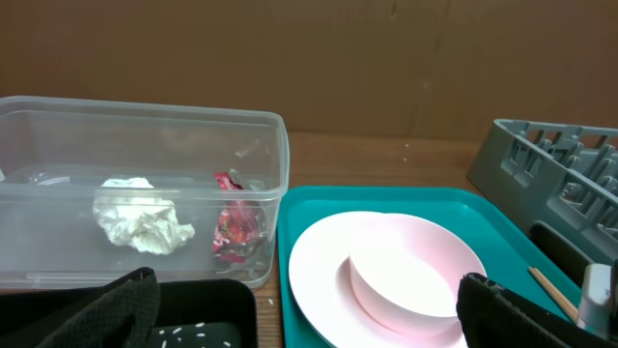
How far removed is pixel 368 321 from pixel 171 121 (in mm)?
312

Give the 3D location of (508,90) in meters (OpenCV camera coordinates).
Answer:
(0.403, -0.172, 0.631)

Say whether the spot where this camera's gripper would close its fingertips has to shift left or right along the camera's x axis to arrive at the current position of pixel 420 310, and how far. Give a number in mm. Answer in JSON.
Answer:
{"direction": "right", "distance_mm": 99}

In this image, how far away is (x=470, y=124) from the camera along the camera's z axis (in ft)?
2.17

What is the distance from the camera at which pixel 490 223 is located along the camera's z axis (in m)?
0.42

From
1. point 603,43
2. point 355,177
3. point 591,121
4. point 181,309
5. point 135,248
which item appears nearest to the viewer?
point 181,309

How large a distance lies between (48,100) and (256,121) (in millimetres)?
237

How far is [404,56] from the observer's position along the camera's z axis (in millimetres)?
573

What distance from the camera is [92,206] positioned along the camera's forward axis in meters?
0.24

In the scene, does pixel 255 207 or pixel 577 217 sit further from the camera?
pixel 577 217

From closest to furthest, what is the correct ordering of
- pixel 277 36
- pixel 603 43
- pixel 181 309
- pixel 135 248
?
pixel 181 309
pixel 135 248
pixel 277 36
pixel 603 43

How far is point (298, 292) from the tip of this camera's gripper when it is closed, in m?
0.18

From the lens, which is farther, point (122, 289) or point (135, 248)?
point (135, 248)

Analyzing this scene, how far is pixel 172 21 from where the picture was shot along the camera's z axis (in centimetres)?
50.6

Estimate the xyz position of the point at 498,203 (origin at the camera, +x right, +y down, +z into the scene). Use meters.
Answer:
(0.278, 0.042, 0.459)

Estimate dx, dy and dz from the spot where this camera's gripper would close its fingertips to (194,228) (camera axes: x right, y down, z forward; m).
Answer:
(-0.095, 0.011, 0.164)

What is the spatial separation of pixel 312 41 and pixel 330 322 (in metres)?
0.46

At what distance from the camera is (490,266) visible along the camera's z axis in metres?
0.35

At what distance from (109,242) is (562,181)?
48.3cm

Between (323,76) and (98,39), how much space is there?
378 millimetres

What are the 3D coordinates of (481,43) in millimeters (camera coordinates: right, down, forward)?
(318, -243, 577)

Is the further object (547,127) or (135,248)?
(547,127)

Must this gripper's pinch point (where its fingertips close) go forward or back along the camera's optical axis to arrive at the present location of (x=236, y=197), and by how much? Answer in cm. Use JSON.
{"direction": "forward", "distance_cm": 14.8}

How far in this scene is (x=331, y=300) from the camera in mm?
278

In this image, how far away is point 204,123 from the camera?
1.266 ft

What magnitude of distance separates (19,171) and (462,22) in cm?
69.4

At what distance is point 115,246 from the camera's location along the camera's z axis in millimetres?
269
